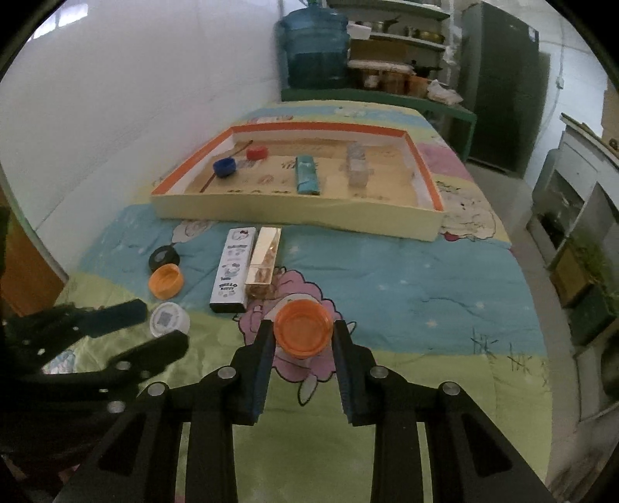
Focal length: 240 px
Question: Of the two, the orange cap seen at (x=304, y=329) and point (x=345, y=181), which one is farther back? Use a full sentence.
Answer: Of the pair the orange cap seen at (x=304, y=329) and point (x=345, y=181), the one farther out is point (x=345, y=181).

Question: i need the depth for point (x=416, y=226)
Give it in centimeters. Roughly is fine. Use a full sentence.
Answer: By my estimate, point (x=416, y=226) is 18 cm from the camera.

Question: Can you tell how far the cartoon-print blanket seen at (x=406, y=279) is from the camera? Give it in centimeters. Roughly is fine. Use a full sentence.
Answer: Seen from the camera, the cartoon-print blanket seen at (x=406, y=279) lies at a depth of 17 cm.

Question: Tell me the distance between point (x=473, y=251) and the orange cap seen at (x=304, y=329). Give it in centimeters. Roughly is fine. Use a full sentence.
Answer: The distance separating point (x=473, y=251) and the orange cap seen at (x=304, y=329) is roughly 18 cm.

